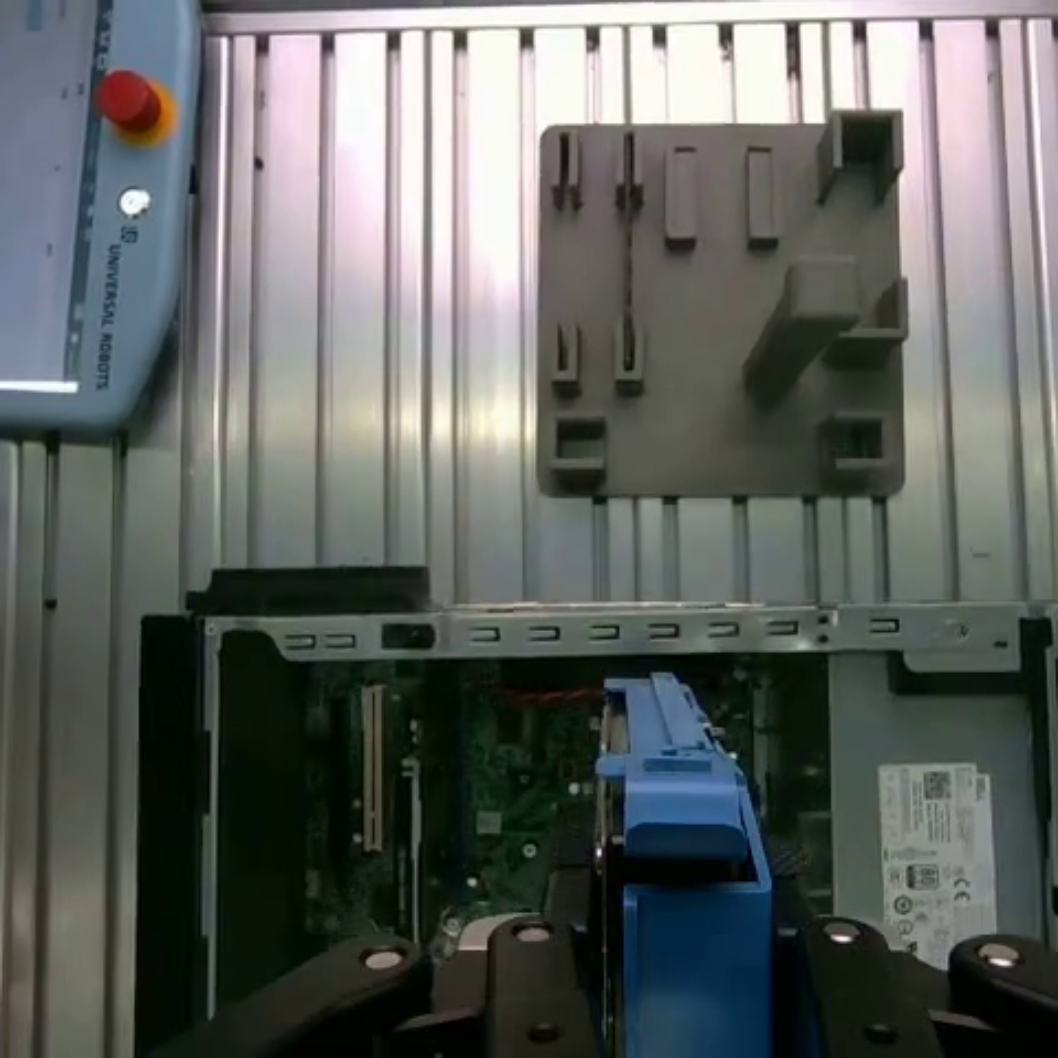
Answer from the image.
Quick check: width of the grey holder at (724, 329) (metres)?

That'd be about 0.202 m.

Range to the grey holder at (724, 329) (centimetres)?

Depth: 49.8 cm.

